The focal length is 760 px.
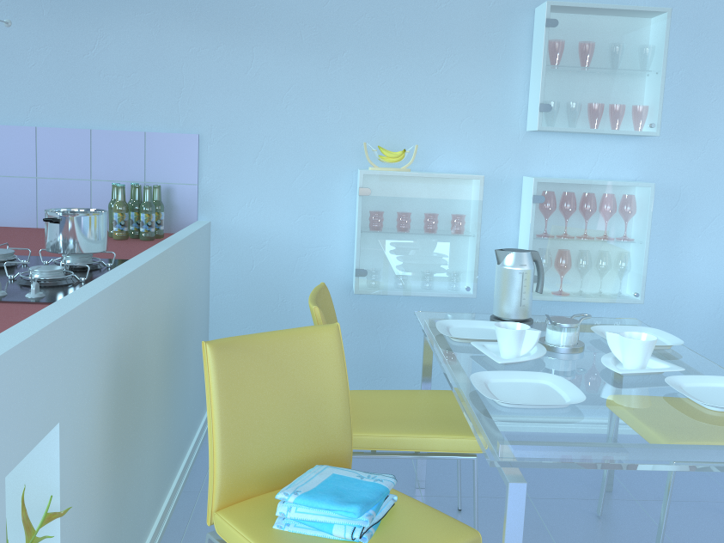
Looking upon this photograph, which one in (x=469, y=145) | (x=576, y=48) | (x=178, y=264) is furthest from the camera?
(x=469, y=145)

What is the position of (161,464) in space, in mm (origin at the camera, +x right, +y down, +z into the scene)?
(-561, 538, 2153)

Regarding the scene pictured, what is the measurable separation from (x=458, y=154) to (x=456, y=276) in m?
0.47

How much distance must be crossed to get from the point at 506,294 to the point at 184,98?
1.39 m

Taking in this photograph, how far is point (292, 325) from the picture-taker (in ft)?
9.68

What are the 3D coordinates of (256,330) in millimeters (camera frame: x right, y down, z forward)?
(-407, 226, 2948)

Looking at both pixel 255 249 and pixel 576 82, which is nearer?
pixel 576 82

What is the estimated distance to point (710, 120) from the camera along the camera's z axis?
2.89 metres

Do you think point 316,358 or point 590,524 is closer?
point 316,358

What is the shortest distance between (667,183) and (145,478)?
216 cm

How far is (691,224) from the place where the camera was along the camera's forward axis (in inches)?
116

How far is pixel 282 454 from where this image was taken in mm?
1645

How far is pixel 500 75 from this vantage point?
2827 mm

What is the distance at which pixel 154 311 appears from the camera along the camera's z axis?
6.50 ft

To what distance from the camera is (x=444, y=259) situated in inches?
109

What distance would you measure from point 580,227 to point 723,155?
677mm

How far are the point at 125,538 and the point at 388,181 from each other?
4.81 feet

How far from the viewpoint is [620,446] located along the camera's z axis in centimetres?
138

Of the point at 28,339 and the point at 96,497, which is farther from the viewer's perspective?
the point at 96,497

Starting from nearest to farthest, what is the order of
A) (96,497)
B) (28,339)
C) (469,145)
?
(28,339), (96,497), (469,145)

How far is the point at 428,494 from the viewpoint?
248cm

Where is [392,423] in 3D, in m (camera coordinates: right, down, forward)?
(0.08, 0.40, 2.05)

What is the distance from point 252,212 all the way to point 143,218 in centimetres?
43
